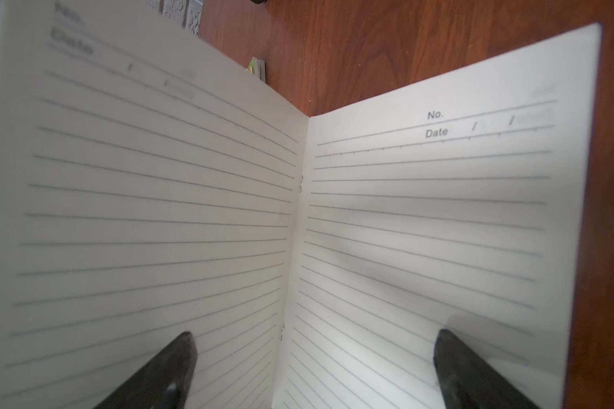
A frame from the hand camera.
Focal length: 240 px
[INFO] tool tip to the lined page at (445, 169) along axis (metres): 0.04
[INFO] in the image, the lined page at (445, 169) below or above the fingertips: above
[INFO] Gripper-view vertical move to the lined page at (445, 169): up
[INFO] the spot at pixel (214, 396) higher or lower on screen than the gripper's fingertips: lower
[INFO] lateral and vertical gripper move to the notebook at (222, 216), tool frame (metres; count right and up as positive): -0.05, +0.03
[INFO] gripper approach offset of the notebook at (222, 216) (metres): 0.04
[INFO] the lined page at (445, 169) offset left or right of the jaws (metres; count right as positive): +0.05
